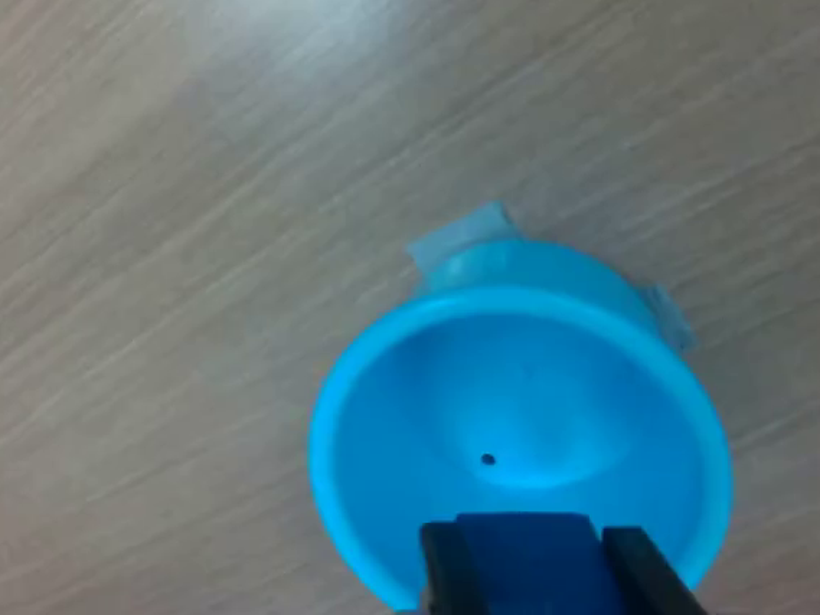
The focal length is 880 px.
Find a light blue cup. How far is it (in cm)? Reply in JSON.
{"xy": [373, 421], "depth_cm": 25.7}
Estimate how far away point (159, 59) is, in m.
0.279
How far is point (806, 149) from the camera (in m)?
0.244
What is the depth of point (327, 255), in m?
0.286
